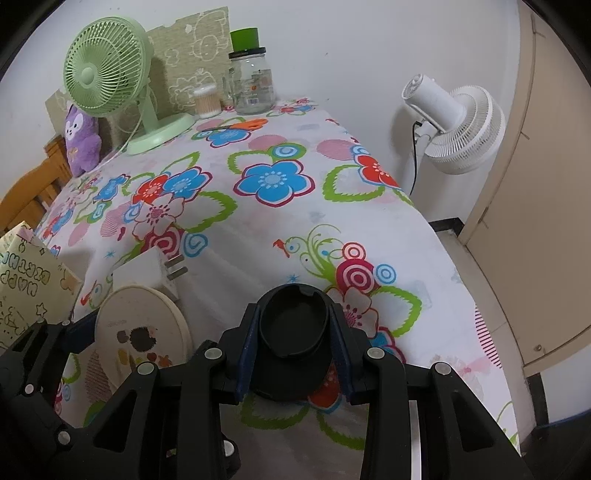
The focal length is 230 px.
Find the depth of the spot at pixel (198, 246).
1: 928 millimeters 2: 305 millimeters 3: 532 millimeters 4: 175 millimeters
4: 175 millimeters
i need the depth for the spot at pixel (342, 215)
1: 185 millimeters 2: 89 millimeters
1: 185 millimeters
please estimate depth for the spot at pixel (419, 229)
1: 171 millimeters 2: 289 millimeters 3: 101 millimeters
1: 171 millimeters
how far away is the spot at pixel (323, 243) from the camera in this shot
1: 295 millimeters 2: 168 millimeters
2: 168 millimeters
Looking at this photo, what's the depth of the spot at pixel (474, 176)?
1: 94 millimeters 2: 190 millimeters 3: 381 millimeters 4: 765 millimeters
4: 765 millimeters
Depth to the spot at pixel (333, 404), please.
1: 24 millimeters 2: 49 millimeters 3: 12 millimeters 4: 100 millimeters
4: 100 millimeters
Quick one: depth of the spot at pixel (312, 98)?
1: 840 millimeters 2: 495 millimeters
2: 495 millimeters
